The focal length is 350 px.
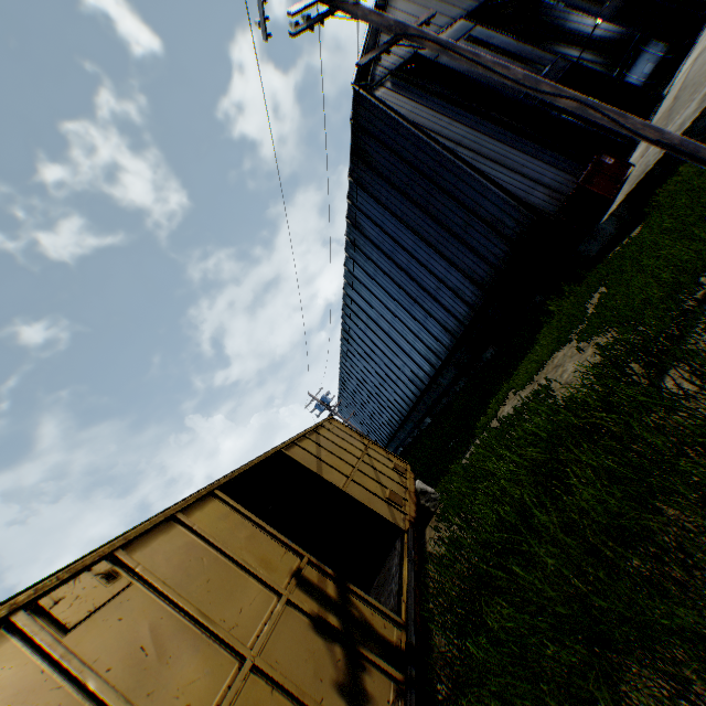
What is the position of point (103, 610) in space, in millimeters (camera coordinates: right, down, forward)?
(-1992, 2054, 2814)

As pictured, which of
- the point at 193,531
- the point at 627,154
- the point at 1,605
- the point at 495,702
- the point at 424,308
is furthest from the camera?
the point at 424,308

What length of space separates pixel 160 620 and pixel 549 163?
56.6 ft

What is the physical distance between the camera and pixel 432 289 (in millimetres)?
18797

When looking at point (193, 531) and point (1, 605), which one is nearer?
point (1, 605)

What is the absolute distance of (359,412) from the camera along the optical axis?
47.0 meters

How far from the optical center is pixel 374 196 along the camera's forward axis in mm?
18047

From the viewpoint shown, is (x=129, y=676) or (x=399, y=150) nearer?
(x=129, y=676)

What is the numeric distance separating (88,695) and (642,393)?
5.18m

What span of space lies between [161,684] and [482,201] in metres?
14.8

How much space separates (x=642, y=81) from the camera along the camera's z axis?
24.8 m

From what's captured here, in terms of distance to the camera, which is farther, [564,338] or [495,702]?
[564,338]

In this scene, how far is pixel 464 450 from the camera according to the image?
11062 millimetres

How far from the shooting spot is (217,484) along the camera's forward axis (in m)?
5.07

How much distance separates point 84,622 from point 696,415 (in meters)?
5.50

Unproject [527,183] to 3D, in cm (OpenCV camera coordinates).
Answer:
(656, -636, 1325)

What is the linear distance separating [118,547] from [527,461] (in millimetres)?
4911

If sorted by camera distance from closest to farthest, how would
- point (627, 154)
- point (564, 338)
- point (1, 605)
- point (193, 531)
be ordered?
point (1, 605)
point (193, 531)
point (564, 338)
point (627, 154)

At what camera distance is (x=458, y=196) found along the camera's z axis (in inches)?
551

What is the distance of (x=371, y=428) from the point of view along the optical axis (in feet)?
155

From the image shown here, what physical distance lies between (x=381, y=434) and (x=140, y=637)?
43.1 meters

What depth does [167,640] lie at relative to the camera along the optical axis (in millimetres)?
2857

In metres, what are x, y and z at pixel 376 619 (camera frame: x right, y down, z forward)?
(0.29, 3.27, 4.34)
